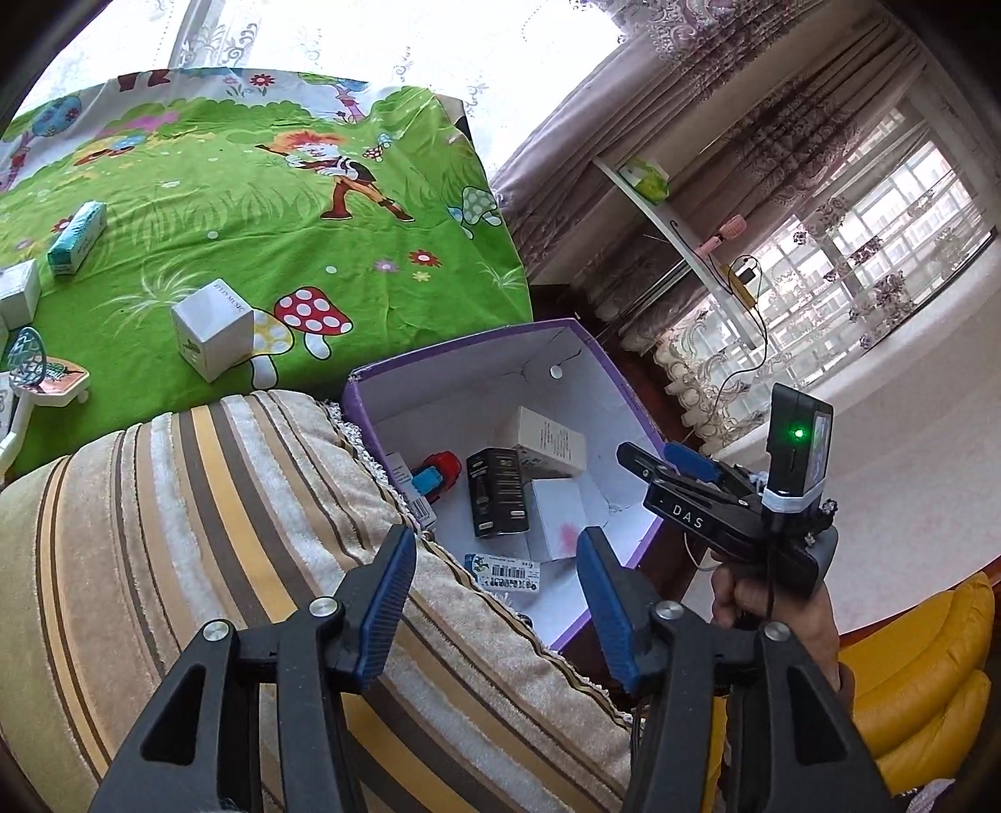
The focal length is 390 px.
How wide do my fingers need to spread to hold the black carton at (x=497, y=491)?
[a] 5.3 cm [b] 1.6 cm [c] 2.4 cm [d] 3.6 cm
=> a
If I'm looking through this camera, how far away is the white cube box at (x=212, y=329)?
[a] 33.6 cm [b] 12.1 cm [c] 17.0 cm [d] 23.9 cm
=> c
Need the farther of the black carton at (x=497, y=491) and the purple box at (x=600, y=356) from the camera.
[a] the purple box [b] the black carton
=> a
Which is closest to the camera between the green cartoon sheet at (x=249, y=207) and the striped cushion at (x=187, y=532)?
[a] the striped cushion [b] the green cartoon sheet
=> a
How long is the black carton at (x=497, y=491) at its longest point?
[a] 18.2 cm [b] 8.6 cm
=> b
